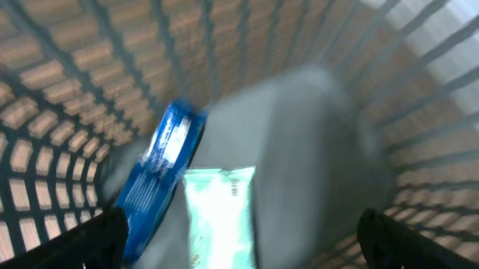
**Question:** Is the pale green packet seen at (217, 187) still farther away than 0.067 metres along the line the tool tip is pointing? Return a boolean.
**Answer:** True

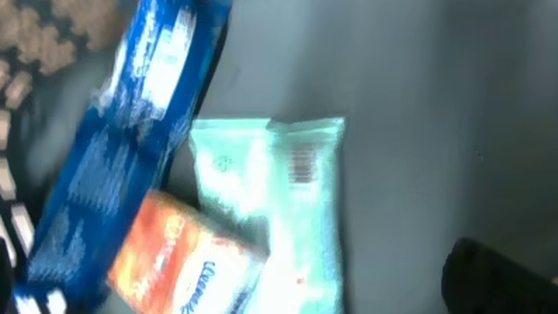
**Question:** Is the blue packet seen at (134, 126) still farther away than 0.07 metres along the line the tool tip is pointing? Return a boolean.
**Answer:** True

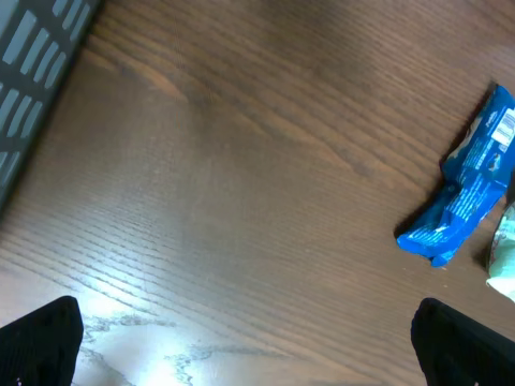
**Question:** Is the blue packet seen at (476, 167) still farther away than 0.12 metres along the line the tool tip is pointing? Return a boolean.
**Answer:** True

